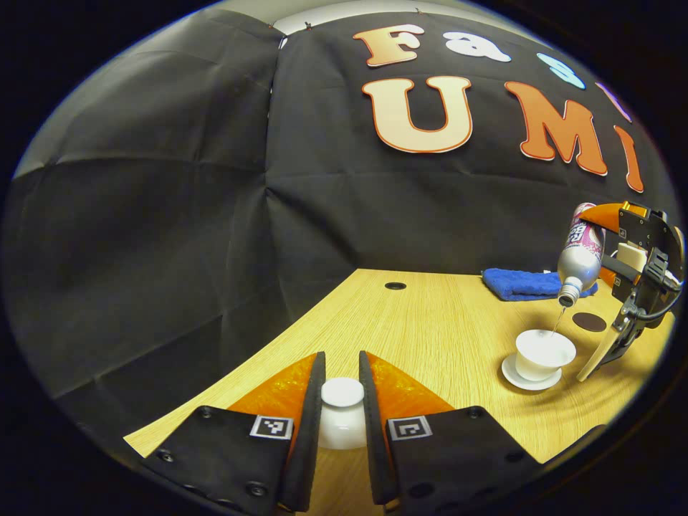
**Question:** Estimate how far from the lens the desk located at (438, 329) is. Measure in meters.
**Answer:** Approx. 0.360 meters.

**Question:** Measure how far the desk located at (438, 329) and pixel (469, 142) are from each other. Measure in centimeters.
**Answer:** Approx. 54.7 centimeters.

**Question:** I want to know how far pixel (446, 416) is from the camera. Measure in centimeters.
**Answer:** Approx. 6.0 centimeters.

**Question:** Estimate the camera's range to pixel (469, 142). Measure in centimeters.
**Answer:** Approx. 48.5 centimeters.

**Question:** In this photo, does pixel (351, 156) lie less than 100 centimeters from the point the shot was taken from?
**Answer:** Yes.

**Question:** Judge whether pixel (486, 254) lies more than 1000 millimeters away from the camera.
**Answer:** No.

